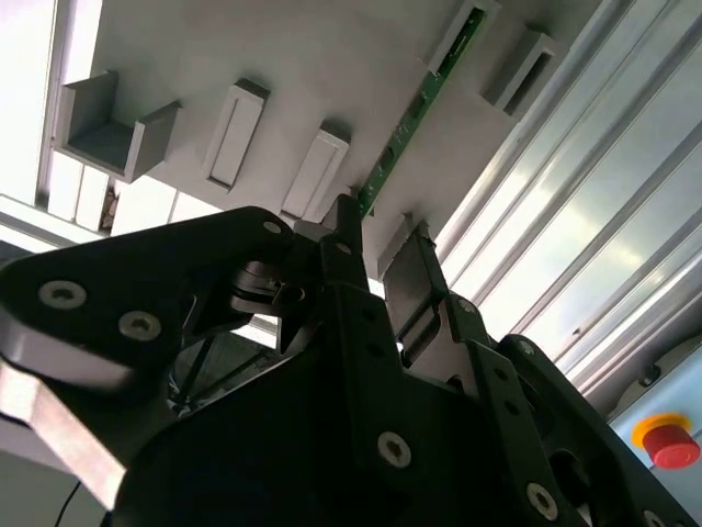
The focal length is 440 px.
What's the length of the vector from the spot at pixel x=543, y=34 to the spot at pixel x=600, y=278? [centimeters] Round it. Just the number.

16

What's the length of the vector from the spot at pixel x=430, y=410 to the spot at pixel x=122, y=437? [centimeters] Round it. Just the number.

5

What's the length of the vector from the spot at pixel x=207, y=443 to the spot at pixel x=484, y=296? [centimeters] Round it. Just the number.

26

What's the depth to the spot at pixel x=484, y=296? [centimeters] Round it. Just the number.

29

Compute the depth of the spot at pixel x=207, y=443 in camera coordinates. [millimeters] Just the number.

61

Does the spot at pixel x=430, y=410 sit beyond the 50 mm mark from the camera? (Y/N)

Y

